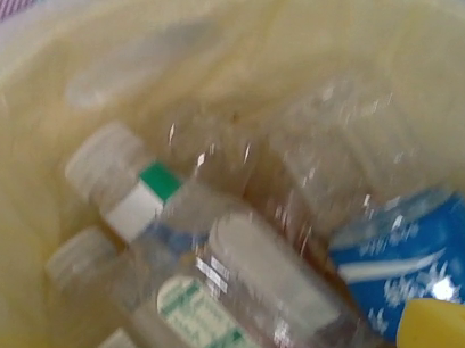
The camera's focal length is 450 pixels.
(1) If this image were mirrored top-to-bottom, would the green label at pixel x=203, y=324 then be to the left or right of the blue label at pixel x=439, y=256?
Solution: left
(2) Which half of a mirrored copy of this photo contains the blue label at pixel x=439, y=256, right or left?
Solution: left
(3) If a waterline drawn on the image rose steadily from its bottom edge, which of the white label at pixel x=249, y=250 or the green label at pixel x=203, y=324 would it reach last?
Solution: the white label
